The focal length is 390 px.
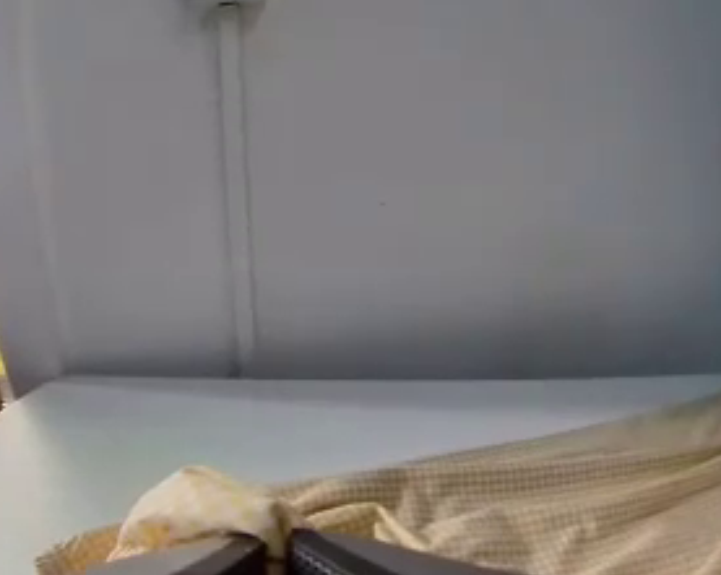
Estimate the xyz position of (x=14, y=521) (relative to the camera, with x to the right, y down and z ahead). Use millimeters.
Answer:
(-265, 181, 194)

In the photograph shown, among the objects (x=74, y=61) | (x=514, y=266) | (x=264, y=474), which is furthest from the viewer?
(x=514, y=266)

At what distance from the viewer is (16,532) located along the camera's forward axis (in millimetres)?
186

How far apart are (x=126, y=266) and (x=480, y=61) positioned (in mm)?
521

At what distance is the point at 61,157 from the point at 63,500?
1.347 feet

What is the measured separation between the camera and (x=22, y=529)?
18.9 centimetres

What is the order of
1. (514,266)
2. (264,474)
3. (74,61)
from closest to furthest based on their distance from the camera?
(264,474)
(74,61)
(514,266)

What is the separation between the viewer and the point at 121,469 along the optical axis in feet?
0.913

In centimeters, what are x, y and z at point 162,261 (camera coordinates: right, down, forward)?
(-24.8, -3.9, 45.8)

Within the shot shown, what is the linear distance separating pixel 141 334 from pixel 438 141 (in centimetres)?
45.8

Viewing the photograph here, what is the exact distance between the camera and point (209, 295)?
1.573 feet

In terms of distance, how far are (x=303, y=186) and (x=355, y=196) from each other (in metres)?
0.064

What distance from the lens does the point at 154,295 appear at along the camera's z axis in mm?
464

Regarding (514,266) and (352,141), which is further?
(514,266)

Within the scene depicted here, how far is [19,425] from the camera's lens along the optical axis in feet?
1.035

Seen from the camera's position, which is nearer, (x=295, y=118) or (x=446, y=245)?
(x=295, y=118)

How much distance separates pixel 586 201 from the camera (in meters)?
0.549

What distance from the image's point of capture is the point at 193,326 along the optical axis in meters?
0.484

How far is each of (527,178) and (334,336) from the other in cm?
33.0

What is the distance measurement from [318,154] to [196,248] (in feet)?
0.622

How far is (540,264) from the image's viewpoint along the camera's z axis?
1.807 feet

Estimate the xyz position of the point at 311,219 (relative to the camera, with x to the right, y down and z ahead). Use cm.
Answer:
(-5.9, -8.4, 48.4)

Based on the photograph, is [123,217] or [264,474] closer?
[264,474]
